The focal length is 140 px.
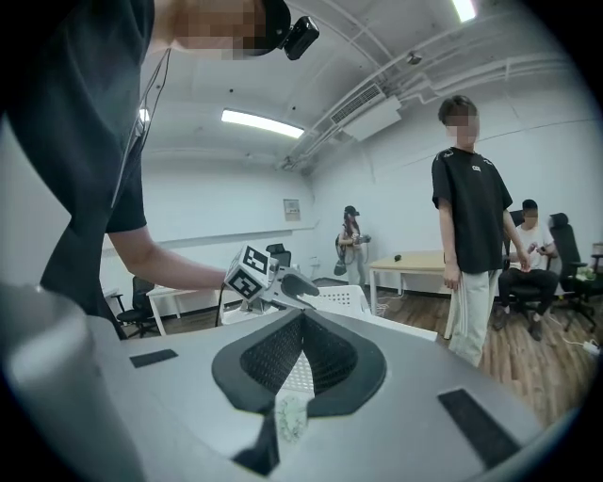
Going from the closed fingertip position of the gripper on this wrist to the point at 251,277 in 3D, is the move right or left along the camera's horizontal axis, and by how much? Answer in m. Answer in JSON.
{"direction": "left", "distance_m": 0.079}

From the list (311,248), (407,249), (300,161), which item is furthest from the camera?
(311,248)

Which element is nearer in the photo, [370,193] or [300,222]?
[370,193]

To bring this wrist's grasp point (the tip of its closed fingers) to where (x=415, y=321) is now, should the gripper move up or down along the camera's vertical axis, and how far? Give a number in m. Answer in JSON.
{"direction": "down", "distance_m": 0.961}

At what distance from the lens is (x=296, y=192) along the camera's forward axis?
3547 millimetres

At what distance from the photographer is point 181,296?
210.0 cm

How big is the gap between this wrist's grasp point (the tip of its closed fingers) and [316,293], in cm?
24.8

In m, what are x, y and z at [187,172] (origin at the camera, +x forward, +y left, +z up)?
(2.199, 2.225, 1.326)

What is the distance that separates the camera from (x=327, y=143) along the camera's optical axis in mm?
2955

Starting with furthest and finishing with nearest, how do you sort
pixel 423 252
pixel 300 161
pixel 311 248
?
1. pixel 311 248
2. pixel 300 161
3. pixel 423 252

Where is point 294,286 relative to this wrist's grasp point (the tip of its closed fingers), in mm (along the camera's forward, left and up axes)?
(240, 12, -62)

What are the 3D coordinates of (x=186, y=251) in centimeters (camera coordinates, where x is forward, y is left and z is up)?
(224.0, 216.4, -21.0)

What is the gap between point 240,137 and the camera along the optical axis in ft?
7.500

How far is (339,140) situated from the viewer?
2686mm

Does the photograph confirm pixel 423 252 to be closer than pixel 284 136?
Yes

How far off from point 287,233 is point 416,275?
275.7 cm

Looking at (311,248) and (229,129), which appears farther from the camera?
(311,248)

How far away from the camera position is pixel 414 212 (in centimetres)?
189.9

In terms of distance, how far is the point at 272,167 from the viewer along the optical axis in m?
3.217

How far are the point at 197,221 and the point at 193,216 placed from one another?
0.131 metres

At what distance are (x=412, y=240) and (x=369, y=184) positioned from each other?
127.0cm

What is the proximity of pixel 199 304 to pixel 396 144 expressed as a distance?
15.104 feet

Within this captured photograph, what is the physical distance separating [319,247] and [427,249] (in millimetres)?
2446

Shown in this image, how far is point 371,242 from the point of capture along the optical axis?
8.454ft

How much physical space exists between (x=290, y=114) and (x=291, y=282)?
9.729 feet

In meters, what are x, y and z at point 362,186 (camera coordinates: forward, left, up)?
(2.582, -1.176, 1.053)

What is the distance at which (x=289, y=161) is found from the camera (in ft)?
8.858
